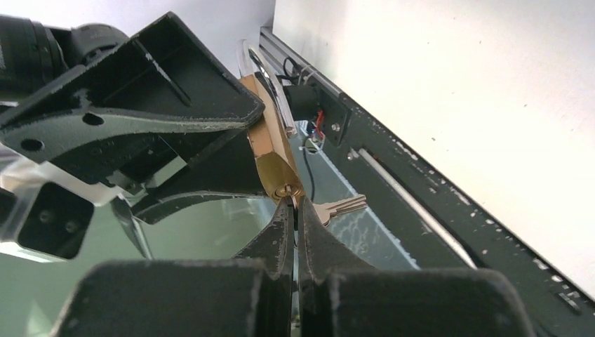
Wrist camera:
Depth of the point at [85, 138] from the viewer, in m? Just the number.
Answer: 0.148
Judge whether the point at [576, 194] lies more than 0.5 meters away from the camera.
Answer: no
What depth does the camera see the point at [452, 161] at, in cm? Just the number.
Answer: 32.9
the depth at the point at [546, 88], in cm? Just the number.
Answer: 24.2
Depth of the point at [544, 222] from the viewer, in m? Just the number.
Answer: 0.258
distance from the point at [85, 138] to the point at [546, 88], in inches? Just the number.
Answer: 12.7
